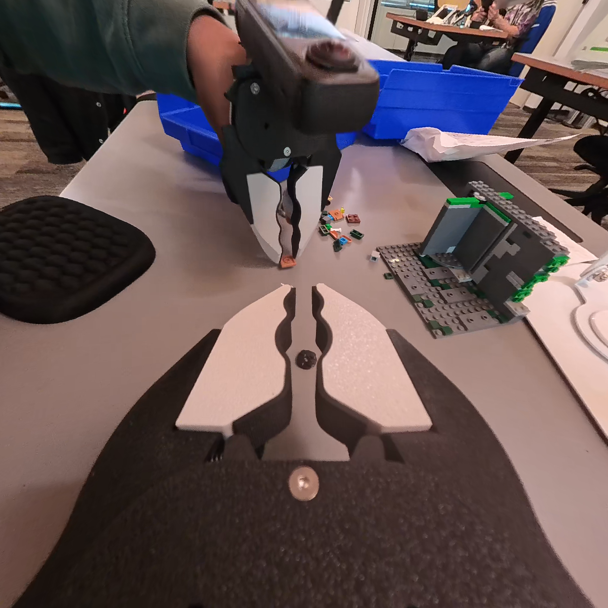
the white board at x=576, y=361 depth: 22 cm
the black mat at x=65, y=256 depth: 23 cm
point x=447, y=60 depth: 267 cm
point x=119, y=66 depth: 20 cm
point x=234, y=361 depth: 8 cm
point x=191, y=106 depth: 41 cm
